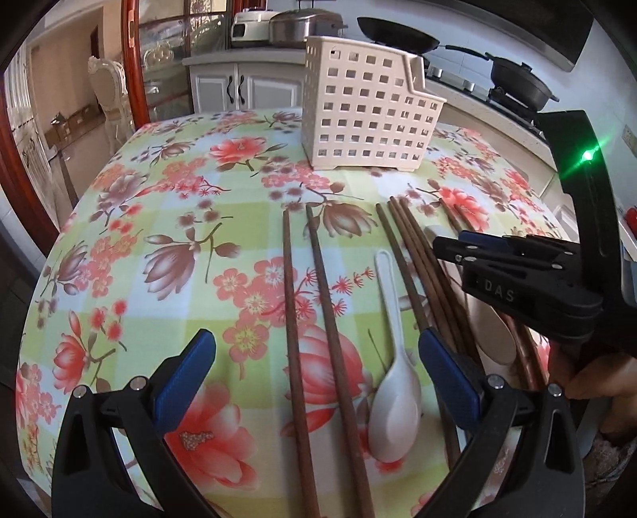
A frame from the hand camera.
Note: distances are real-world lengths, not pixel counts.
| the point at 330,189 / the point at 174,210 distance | 16 cm |
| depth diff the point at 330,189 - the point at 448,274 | 5 cm |
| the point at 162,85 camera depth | 86 cm |
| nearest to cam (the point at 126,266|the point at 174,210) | the point at 126,266 |
